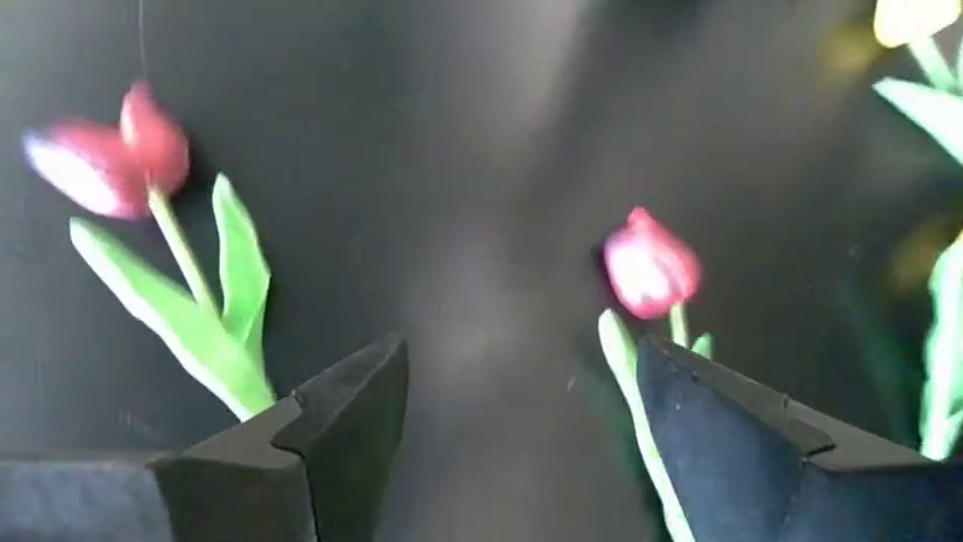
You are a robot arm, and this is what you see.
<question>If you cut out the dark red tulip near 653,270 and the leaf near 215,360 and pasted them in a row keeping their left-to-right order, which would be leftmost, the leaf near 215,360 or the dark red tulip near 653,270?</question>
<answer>The leaf</answer>
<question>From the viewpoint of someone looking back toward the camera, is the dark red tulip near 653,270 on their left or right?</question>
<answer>Left</answer>
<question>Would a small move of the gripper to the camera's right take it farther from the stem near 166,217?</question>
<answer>Yes</answer>
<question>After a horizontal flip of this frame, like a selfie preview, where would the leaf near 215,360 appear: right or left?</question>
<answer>Right</answer>
